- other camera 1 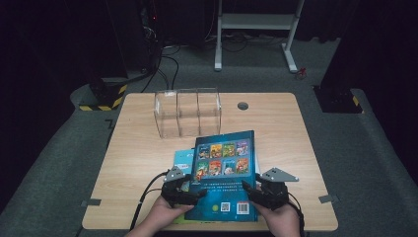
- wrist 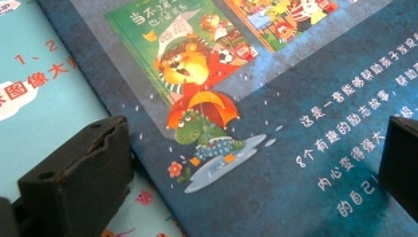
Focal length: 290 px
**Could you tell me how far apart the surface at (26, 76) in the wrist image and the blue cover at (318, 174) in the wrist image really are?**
0.111 m

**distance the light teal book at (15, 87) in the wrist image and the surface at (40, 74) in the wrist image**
0.010 m

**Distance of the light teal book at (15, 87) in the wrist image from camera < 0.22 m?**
Yep

